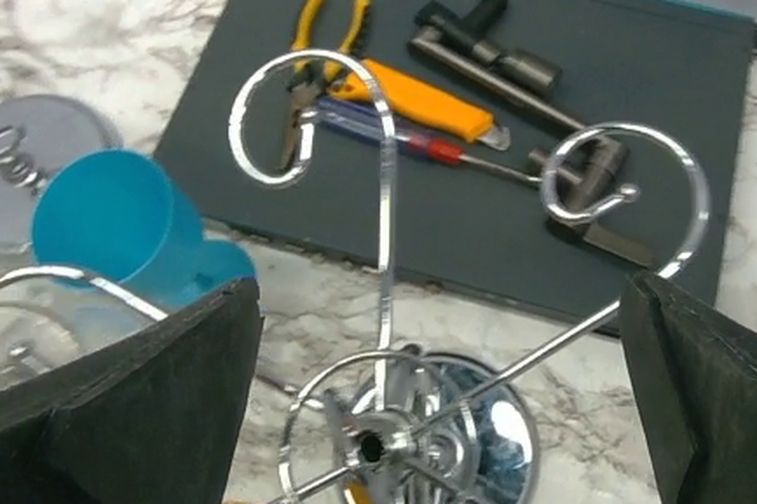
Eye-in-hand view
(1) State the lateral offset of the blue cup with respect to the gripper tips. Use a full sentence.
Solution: Relative to the jaws, the side-to-side position of the blue cup is 22.4 centimetres to the left.
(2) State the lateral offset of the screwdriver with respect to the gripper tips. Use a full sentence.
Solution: The lateral shift required before the jaws line up with the screwdriver is 8.4 centimetres to the left.
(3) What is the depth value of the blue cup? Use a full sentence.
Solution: The blue cup appears at a camera distance of 43.5 centimetres.
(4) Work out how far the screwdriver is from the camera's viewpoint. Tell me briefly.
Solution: Measured from the camera, the screwdriver is 52.6 centimetres away.
